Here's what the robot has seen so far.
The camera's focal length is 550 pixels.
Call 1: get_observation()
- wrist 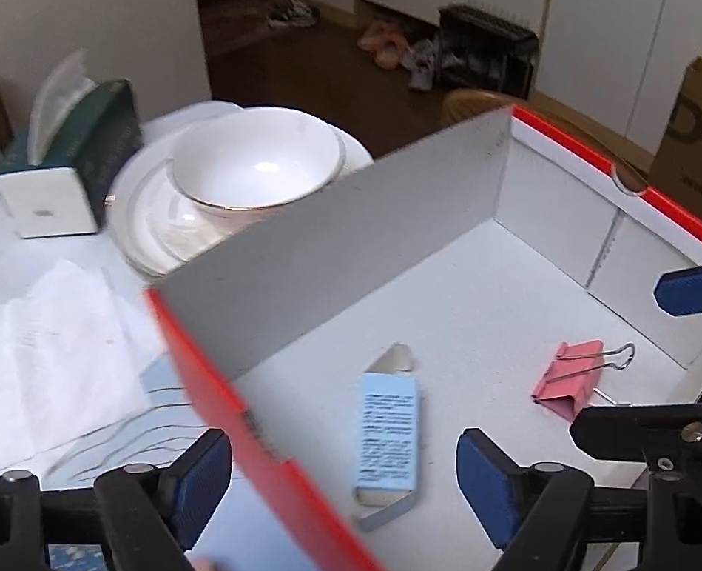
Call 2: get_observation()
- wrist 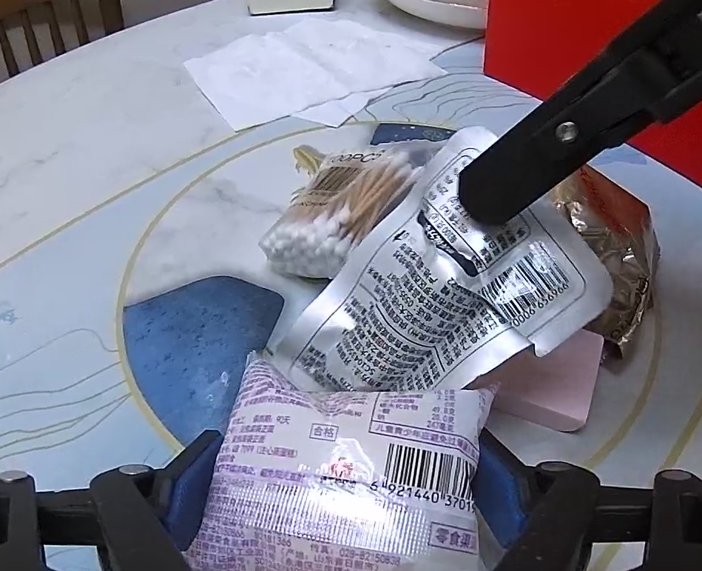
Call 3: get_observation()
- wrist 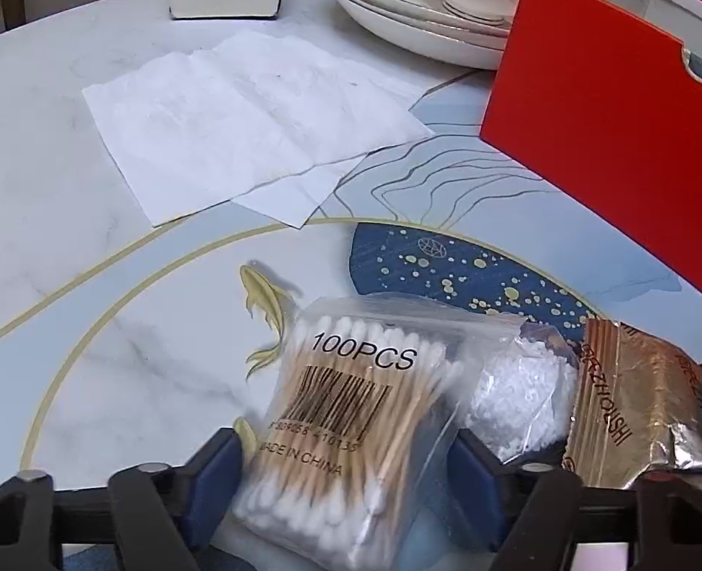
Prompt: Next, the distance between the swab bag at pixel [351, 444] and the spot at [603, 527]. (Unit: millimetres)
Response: 70

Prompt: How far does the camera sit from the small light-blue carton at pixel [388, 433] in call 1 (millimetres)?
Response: 282

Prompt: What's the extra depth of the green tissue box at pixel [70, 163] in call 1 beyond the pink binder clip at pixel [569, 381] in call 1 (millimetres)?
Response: 65

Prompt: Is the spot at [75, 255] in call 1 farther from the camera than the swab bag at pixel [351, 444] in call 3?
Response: Yes

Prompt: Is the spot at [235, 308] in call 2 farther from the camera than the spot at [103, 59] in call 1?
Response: No

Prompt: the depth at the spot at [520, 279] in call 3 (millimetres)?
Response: 237

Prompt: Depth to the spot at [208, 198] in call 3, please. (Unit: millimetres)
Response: 242

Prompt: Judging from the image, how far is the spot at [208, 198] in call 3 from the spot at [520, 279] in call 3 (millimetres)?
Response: 143

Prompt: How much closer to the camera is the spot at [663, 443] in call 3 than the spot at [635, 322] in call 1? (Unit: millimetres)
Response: 224

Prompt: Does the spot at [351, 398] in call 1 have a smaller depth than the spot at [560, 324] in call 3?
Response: No

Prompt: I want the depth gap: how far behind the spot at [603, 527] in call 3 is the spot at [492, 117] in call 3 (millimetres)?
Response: 213

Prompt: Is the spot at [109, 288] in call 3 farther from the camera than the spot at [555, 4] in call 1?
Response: No

